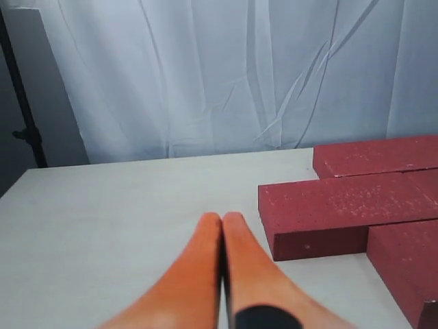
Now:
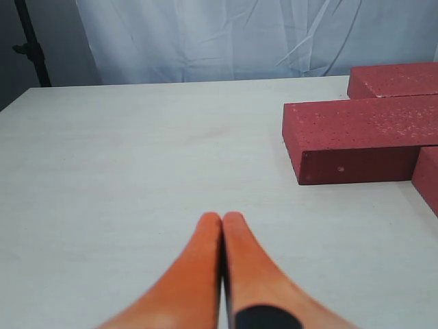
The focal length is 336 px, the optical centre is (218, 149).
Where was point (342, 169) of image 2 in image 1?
[308, 247]
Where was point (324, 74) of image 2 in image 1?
[294, 147]
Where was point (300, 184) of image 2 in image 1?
[274, 260]
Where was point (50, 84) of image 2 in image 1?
[47, 165]
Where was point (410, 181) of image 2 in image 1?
[365, 254]
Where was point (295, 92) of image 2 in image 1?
[268, 168]
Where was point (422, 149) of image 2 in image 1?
[370, 228]
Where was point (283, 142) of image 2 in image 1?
[259, 217]
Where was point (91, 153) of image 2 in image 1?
[88, 236]
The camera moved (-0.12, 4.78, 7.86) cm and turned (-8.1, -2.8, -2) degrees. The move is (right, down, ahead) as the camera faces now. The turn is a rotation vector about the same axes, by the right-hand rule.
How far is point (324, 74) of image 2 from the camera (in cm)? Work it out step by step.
Match in image 1: (294, 147)
Lens distortion: small
Corrected for the turn = (294, 147) rotated by (8.1, 2.8, 2) degrees = (313, 102)
Parallax in y = 102 - 74 = 28 px
Pixels from centre = 102 - 149 = -47 px
Depth = (focal length · move down - pixels from centre · move ahead) / parallax = (336 · 4.78 - (-47) · 7.86) / 28 = (1606.08 - (-369.42)) / 28 = 1975.5 / 28 = 70.6 cm
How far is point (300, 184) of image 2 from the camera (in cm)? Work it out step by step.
Match in image 1: (274, 260)
Lens distortion: small
Corrected for the turn = (274, 260) rotated by (8.1, 2.8, 2) degrees = (286, 212)
Parallax in y = 212 - 184 = 28 px
Pixels from centre = 212 - 149 = 63 px
Depth = (focal length · move down - pixels from centre · move ahead) / parallax = (336 · 4.78 - 63 · 7.86) / 28 = (1606.08 - 495.18) / 28 = 1110.9 / 28 = 39.7 cm
